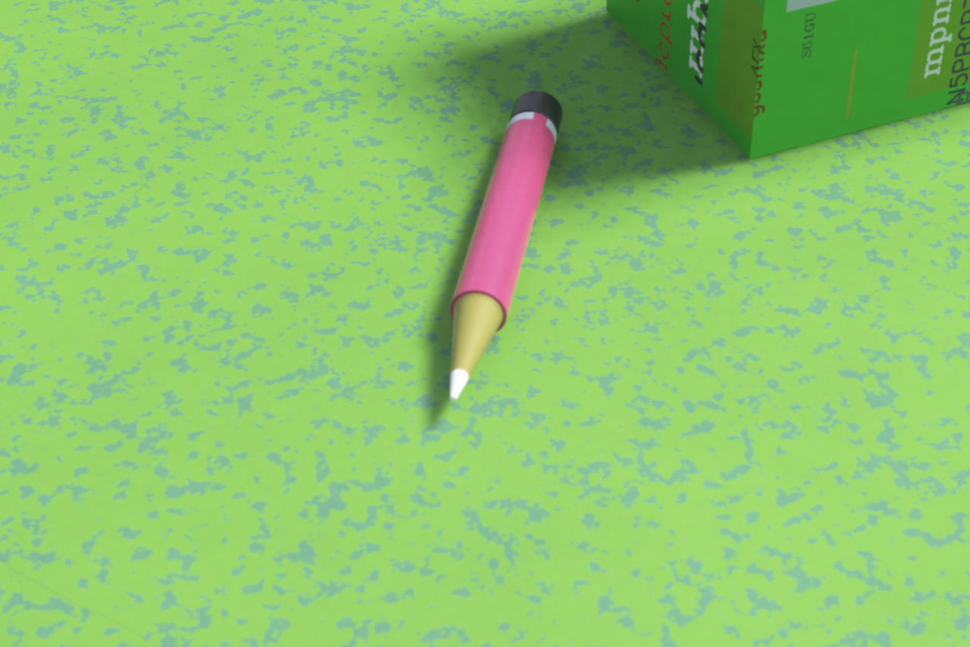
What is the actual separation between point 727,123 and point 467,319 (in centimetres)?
9.6

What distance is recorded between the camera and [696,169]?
1.317ft

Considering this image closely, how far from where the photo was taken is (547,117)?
1.313 feet

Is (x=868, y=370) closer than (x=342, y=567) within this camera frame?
No

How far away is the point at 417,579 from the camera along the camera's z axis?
0.307 metres

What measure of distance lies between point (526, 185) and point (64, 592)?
5.18 inches

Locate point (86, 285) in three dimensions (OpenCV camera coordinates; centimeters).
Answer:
(-8.2, -0.8, 37.1)

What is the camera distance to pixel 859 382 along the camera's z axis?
0.345 metres

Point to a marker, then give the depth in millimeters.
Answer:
[502, 232], 365 millimeters

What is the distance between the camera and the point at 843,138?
41.0 cm

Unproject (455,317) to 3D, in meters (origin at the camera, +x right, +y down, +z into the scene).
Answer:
(-0.006, -0.001, 0.349)

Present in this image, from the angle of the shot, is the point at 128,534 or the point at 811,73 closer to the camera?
the point at 128,534

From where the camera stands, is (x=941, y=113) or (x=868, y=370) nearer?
(x=868, y=370)

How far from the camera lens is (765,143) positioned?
0.402 metres

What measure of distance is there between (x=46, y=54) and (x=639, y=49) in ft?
0.479

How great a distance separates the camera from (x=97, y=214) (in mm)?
391

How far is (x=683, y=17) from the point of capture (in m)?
0.415

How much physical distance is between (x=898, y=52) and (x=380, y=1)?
0.135 metres
